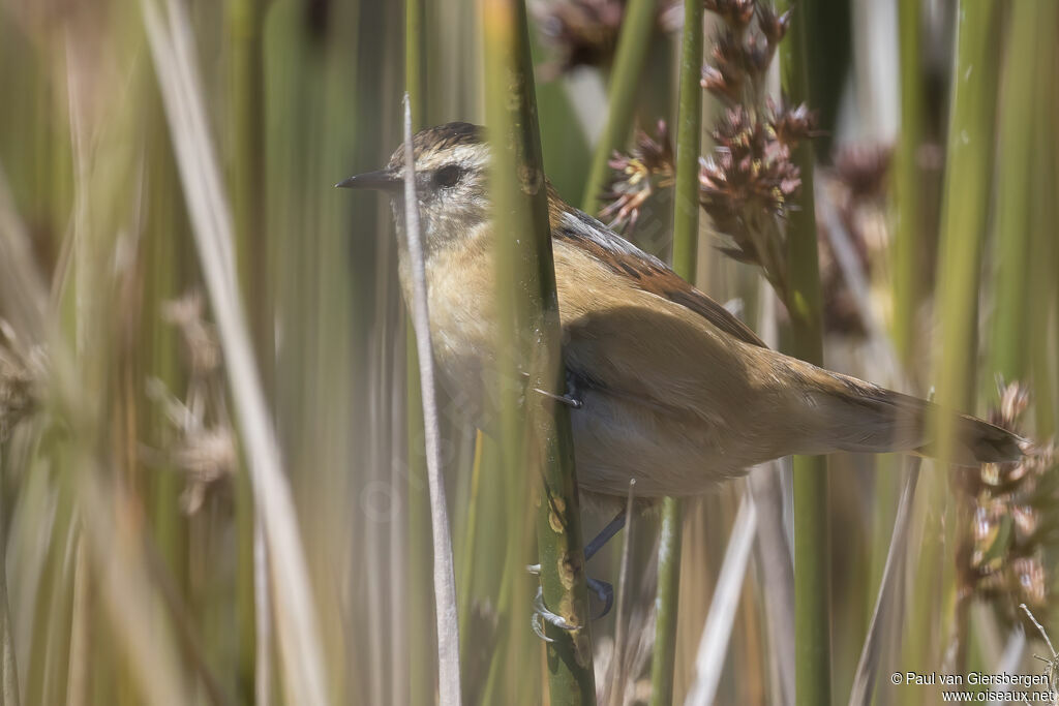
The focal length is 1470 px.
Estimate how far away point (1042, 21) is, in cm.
24.8
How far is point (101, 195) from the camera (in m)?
0.277
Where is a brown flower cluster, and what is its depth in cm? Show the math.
Location: (754, 182)
Edges: (748, 263), (768, 101)
Size in pixels = sqrt((768 - 748)^2 + (263 - 101)^2) = 163 px
Real size: about 2.7 cm
Distance = focal length * real size / size in pixels = 1470 * 2.7 / 163 = 24.3 cm
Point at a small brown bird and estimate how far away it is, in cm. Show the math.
Location: (640, 345)
Edges: (343, 186), (1016, 456)
Size in pixels = sqrt((1016 - 343)^2 + (456 - 186)^2) = 725 px
Real size: about 13.2 cm
Distance = focal length * real size / size in pixels = 1470 * 13.2 / 725 = 26.8 cm
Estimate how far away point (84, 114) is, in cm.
27.5
